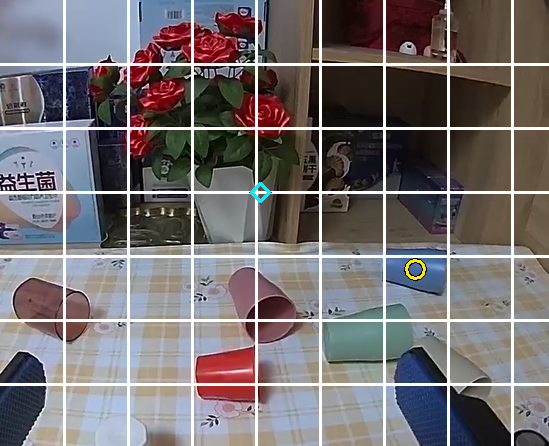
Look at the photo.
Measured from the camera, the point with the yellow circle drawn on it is 675 millimetres away.
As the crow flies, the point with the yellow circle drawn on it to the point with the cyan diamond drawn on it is 287 millimetres.
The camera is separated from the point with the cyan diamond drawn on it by 735 millimetres.
